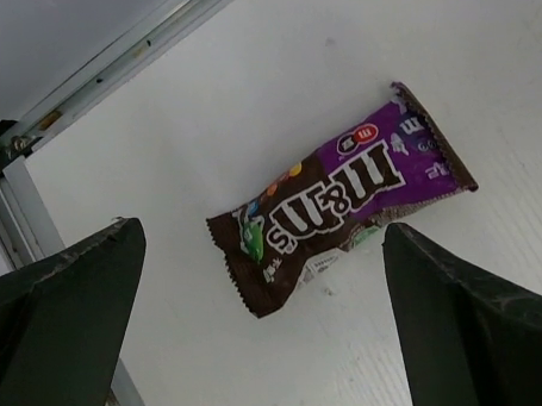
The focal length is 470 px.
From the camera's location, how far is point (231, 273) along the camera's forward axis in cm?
23.3

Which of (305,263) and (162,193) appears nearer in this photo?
(305,263)

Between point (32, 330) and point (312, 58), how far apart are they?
0.186 meters

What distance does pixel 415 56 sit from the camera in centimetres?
21.7

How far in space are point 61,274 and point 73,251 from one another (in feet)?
0.052

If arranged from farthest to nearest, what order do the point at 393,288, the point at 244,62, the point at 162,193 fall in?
1. the point at 162,193
2. the point at 244,62
3. the point at 393,288

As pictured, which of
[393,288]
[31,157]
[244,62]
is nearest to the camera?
[393,288]

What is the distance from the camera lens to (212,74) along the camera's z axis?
25.0 centimetres

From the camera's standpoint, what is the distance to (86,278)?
0.110m

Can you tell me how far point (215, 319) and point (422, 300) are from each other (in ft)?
0.561

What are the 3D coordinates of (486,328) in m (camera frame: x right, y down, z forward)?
(0.035, 0.020, 0.077)

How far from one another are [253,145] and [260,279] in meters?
0.069

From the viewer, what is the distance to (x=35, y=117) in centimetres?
31.9

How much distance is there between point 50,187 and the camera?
292mm

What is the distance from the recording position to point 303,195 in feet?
0.722

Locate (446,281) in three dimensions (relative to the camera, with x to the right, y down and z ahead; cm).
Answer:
(3.6, 1.6, 9.5)

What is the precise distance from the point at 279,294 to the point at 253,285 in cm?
1.3

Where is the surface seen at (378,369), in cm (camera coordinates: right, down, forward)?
(5.4, 8.3, 23.6)

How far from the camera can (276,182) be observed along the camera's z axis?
22.9 centimetres

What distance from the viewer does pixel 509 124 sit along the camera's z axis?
0.679ft

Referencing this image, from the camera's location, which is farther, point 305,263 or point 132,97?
point 132,97

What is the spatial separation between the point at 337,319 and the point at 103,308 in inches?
5.75

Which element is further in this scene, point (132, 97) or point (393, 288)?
point (132, 97)
